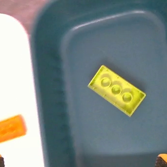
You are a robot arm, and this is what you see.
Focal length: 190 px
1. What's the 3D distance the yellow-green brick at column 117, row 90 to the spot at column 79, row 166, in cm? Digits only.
11.4
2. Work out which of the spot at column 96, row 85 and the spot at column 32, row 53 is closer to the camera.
spot at column 32, row 53
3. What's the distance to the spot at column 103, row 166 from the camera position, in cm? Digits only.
24.6
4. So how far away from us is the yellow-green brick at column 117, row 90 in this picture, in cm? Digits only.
23.5
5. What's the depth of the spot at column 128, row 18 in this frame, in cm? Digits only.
24.4
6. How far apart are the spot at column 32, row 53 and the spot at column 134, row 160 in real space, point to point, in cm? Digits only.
17.9
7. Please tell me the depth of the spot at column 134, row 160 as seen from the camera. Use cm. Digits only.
23.6
